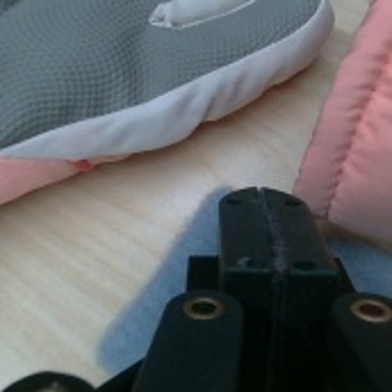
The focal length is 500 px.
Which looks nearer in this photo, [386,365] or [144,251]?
[386,365]

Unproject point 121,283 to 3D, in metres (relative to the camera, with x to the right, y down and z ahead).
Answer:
(-0.020, 0.023, 0.133)

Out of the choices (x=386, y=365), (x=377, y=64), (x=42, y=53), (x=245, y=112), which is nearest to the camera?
(x=386, y=365)

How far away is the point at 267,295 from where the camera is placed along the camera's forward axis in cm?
7.6

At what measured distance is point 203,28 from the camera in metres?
0.14

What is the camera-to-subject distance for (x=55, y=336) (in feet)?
0.42

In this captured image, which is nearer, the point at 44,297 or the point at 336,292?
the point at 336,292

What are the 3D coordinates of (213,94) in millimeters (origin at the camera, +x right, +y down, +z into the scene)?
(5, -28, 135)

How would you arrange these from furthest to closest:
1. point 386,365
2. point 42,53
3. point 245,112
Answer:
point 245,112, point 42,53, point 386,365

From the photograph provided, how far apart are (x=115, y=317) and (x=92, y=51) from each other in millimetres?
70

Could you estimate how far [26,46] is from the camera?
126 millimetres

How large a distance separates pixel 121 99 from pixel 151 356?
84mm

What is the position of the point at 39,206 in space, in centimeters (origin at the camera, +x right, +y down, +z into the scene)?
(-4.5, 0.3, 14.5)

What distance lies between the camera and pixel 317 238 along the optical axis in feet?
0.28

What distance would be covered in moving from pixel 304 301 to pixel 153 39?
89 mm

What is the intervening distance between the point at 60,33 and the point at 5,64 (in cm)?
1.6

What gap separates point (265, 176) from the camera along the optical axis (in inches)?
5.65

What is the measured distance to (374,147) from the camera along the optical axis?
0.331 feet

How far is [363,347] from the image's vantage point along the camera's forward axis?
0.06 metres

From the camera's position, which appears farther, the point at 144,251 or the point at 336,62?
the point at 336,62

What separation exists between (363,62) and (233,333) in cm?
6.4

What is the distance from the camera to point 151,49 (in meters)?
0.14

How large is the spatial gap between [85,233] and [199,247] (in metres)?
0.03
